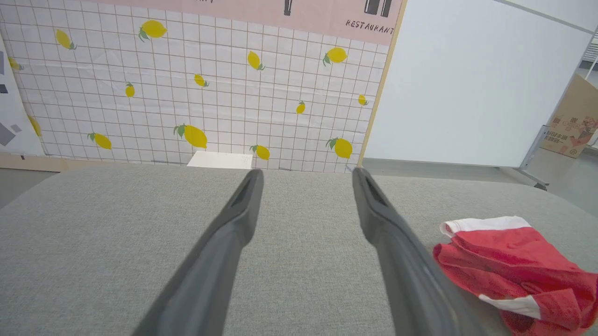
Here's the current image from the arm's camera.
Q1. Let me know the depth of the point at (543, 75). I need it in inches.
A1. 42.9 in

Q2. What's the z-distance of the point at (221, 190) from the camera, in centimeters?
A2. 35.8 cm

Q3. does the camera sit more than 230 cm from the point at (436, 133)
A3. no

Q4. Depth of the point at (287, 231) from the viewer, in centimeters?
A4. 29.4 cm

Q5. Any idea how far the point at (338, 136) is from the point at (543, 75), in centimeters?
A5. 113.3 cm

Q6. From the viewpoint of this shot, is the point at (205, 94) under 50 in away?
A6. yes

